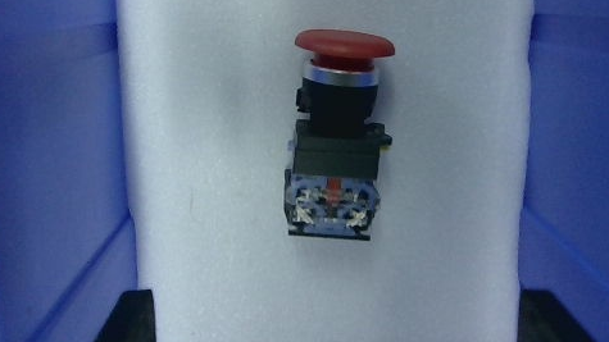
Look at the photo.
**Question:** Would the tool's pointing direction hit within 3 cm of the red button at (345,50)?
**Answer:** no

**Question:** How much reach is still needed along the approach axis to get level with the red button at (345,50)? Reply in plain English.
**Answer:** To be level with the red button at (345,50), the gripper must still advance 6.1 cm.

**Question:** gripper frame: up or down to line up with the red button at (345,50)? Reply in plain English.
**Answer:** In the tool frame, pointing straight at the red button at (345,50) requires the gripper to move up.

